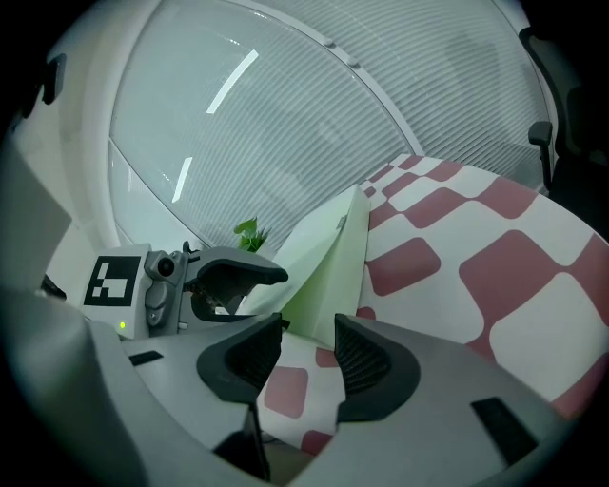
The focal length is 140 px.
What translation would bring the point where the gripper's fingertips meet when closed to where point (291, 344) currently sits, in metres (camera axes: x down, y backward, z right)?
(0.106, -0.091, -0.016)

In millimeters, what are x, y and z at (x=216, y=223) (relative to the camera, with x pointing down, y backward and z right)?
(-114, -727, -502)

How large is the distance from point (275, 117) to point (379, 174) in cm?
41.6

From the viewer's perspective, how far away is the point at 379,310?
0.470ft

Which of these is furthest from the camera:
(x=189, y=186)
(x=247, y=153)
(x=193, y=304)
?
(x=189, y=186)

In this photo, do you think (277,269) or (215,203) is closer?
(277,269)

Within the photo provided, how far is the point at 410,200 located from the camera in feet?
0.729

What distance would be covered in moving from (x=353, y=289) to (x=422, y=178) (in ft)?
0.875

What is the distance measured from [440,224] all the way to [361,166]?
16.49 inches

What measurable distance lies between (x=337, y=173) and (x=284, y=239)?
0.392 meters

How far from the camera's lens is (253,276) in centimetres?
16.0

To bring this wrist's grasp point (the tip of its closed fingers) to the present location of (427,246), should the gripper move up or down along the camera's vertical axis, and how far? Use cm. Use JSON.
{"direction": "up", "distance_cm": 4.9}

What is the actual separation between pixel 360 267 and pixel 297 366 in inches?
6.44

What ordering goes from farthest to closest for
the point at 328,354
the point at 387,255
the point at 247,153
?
the point at 247,153 > the point at 387,255 > the point at 328,354

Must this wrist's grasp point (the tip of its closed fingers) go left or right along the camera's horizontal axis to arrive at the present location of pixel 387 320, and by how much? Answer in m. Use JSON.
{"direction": "right", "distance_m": 0.092}

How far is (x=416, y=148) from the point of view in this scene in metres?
0.373

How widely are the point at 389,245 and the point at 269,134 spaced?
0.549m

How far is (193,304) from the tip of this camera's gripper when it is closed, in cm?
9.9

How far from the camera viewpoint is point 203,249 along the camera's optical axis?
82.4 centimetres

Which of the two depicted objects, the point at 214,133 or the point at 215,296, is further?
the point at 214,133

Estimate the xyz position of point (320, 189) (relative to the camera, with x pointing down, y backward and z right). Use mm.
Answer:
(-213, -550, 56)

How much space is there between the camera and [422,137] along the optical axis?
1.156ft

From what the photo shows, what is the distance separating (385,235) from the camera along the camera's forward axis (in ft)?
0.716

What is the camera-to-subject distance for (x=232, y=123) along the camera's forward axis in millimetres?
433

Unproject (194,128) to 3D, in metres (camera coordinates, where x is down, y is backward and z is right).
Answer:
(-0.510, -0.440, -0.496)

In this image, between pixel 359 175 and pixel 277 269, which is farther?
pixel 359 175

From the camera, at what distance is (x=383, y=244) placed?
0.687ft
